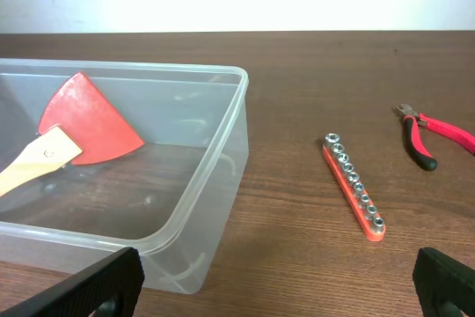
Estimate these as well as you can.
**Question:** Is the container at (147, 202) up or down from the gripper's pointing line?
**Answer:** down

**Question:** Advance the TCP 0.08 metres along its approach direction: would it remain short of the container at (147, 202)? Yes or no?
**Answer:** Yes

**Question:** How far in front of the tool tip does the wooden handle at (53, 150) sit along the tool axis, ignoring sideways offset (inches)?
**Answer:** 8

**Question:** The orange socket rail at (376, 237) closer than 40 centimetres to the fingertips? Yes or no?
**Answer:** Yes

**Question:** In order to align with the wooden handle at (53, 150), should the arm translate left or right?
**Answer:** left

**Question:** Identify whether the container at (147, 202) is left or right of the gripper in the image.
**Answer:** left

